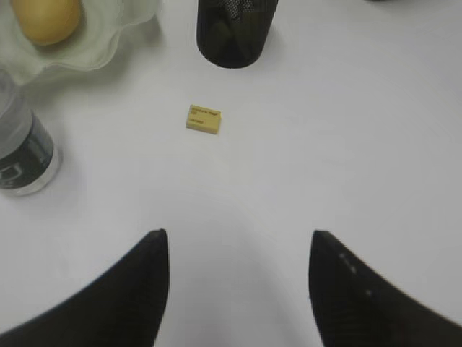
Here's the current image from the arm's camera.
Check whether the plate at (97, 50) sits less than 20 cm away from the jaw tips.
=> no
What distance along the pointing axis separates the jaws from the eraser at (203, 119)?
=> 23.5 cm
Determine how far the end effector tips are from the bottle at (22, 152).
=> 20.4 cm
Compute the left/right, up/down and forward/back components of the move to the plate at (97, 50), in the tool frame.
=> 13.0 cm left; 5.1 cm up; 25.3 cm forward
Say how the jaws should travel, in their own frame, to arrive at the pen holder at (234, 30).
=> 0.1 cm left; 7.0 cm up; 26.2 cm forward
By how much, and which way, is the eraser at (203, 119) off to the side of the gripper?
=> 3.0 cm left
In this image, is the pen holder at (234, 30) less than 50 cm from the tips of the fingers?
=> yes
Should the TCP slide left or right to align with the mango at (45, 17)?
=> left
